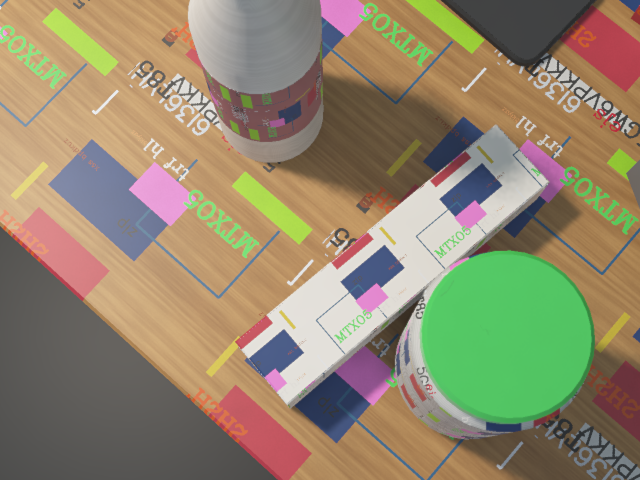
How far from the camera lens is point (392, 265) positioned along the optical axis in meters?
0.56

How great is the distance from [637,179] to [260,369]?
0.23m

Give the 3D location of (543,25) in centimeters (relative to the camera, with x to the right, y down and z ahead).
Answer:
(12.8, -12.3, 62.0)

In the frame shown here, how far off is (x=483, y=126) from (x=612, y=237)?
0.10 meters

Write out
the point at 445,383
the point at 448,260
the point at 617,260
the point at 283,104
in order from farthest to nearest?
the point at 617,260 → the point at 448,260 → the point at 283,104 → the point at 445,383

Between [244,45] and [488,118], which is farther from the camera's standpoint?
[488,118]

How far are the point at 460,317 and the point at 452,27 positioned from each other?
239mm

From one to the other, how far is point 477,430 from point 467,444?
111mm

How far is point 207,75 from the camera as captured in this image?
511 millimetres

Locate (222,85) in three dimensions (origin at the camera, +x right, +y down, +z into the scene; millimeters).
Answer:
(-45, -72, 503)

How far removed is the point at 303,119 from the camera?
56.0 cm

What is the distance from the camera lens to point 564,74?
0.62 metres

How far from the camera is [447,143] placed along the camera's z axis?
614 mm

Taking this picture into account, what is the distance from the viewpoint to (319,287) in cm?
55.8

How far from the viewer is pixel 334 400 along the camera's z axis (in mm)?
585

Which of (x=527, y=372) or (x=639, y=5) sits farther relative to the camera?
(x=639, y=5)

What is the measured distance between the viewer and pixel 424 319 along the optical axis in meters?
0.45
